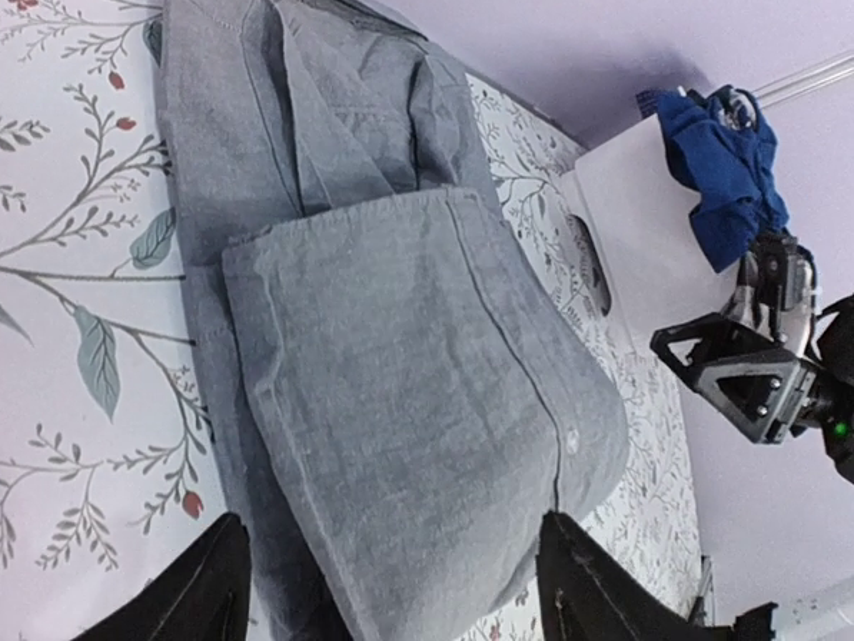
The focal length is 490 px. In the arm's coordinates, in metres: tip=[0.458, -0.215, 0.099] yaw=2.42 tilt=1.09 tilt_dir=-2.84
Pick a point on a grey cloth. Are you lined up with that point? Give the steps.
Grey cloth: at (406, 401)
Going straight down, the gripper lands at: (205, 510)
Gap right in the picture ≈ 0.065 m
Gap up in the picture ≈ 0.046 m
Picture right, in the arm's axes = (cos(yaw), sin(yaw)) = (cos(2.42), sin(2.42)) = (-0.751, 0.661)
Picture up, in the arm's axes = (-sin(yaw), cos(yaw)) = (-0.661, -0.751)
Move = gap right × picture right + gap up × picture up = 0.065 × (-0.751, 0.661) + 0.046 × (-0.661, -0.751) = (-0.079, 0.008) m
New position = tip + move = (0.458, -0.215) + (-0.079, 0.008) = (0.379, -0.207) m
Distance to move = √((-0.079)² + 0.008²) = 0.079 m
Lined up (within 0.02 m)? 0.079 ≥ 0.02, so no
